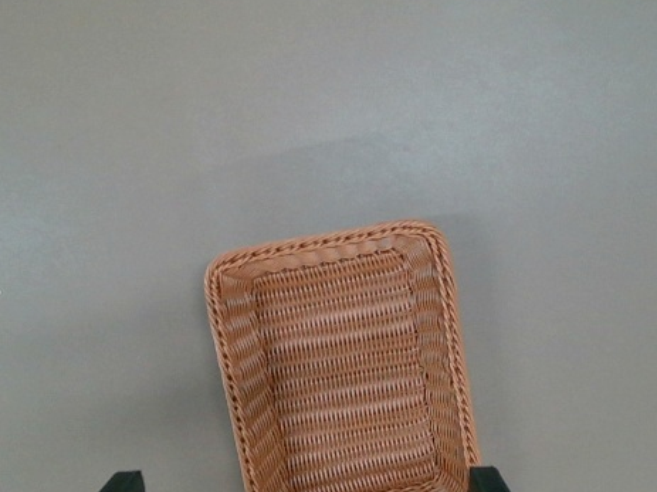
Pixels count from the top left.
Prompt: I'd like the distance from the camera to pixel x=227, y=423.
Response: approx. 0.614 m

Prompt: Looking at this photo, what's the depth of pixel x=34, y=194?
Response: approx. 0.604 m

Prompt: what is distance of pixel x=450, y=124 to the camera
Response: approx. 0.579 m

Prompt: depth of pixel x=379, y=301
Response: approx. 0.594 m

Prompt: What's the depth to pixel x=293, y=151?
Response: approx. 0.588 m

Prompt: Distance of pixel x=415, y=151 from the lens?
Response: approx. 0.583 m

